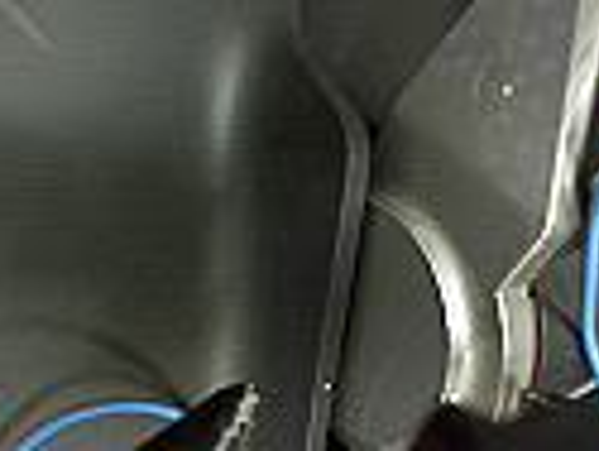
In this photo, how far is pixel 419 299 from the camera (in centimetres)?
14.4

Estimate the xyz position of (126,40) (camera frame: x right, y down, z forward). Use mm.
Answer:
(-58, -62, 145)

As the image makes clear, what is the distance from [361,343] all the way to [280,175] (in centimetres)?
7.3

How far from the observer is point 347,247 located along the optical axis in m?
0.157

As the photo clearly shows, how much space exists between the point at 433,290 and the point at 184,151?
10.0 cm

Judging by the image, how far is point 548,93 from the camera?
0.407 feet

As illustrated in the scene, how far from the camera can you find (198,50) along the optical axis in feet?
0.519

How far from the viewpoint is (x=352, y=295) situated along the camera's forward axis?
170 millimetres

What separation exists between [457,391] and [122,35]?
16.1cm

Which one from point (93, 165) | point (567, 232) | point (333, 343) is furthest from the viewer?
point (333, 343)

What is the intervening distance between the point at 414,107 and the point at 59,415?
15.7cm

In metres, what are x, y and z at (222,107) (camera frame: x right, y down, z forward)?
(-0.029, -0.044, 0.162)

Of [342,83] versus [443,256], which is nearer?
[443,256]

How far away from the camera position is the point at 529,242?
12.2 cm

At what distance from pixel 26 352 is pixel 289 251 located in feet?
0.312

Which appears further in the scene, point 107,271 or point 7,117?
point 107,271

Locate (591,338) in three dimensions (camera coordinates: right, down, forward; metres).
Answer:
(0.103, 0.040, 0.148)

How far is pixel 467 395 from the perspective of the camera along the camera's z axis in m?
0.137

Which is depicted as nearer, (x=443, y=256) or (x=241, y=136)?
(x=443, y=256)

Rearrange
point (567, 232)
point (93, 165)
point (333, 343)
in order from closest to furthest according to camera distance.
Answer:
point (567, 232)
point (93, 165)
point (333, 343)

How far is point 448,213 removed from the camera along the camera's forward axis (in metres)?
0.141

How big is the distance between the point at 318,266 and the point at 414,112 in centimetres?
6.5

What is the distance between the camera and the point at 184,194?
16.0cm
